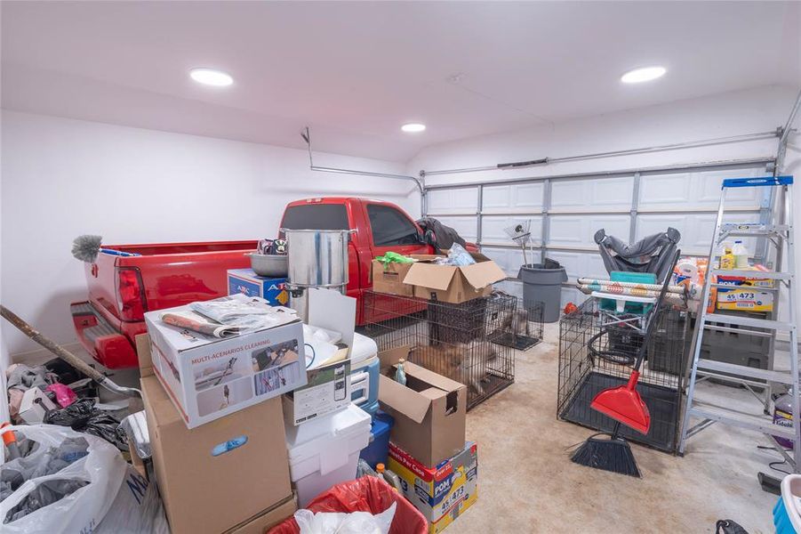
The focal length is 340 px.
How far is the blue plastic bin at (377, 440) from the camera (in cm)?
168.5
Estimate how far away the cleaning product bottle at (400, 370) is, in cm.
205.1
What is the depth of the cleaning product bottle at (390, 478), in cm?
156.6
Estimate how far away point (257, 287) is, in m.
1.843
